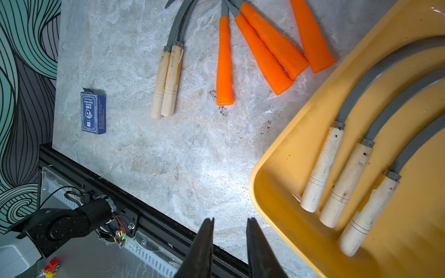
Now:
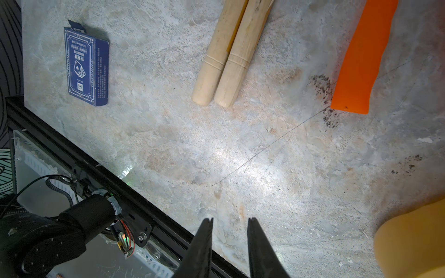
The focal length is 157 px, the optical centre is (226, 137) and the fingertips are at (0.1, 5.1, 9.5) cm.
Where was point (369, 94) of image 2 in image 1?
[232, 93]
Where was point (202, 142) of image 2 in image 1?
[162, 143]
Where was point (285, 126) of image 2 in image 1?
[203, 121]
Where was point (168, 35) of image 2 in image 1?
[137, 85]
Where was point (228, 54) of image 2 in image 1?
[164, 88]
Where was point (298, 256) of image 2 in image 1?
[233, 208]
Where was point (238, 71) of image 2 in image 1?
[169, 96]
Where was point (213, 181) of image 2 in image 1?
[172, 168]
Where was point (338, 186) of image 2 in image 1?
[239, 150]
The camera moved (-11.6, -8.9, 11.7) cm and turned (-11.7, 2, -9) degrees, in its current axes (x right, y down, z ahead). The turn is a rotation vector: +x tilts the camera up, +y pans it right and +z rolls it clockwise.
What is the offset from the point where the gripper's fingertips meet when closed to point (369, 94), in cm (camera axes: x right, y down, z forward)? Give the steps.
In image 1: (232, 93)
Lens distortion: small
Without the rotation = (232, 93) rotated by (11.7, -2, 9) degrees = (237, 57)
Parallax in x = 237 - 369 = -132 px
Pixels from centre = 237 - 226 = 11 px
Depth = (focal length * move right - pixels from centre * move ahead) / parallax = (157 * (-11.6) - 11 * 11.7) / (-132) = (-1821.2 - 128.7) / (-132) = -1949.9 / (-132) = 14.8 cm
Right of the camera: about 13.6 cm
Down from the camera: about -3.8 cm
From the fingertips = (right, down, depth) - fingertips = (13.6, -3.8, 14.8) - (0.1, 5.1, 9.5) = (13.5, -8.9, 5.3) cm
Is that point where the fingertips would close? no
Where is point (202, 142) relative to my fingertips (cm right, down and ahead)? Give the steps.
In image 1: (162, 143)
Lens distortion: small
Without the rotation = (162, 143) rotated by (11.7, -2, 9) degrees = (157, 100)
Parallax in x = 157 - 202 = -45 px
Pixels from centre = 157 - 226 = -69 px
Depth = (focal length * move right - pixels from centre * move ahead) / parallax = (157 * (-11.6) - (-69) * 11.7) / (-45) = (-1821.2 - (-807.3)) / (-45) = -1013.9 / (-45) = 22.5 cm
Right of the camera = (x - centre x) * depth / focal length = (202 - 226) * 22.5 / 157 = -3.4 cm
Down from the camera = (y - centre y) * depth / focal length = (142 - 137) * 22.5 / 157 = 0.7 cm
From the fingertips = (right, down, depth) - fingertips = (-3.4, 0.7, 22.5) - (0.1, 5.1, 9.5) = (-3.5, -4.4, 13.0) cm
Is that point where the fingertips would close? no
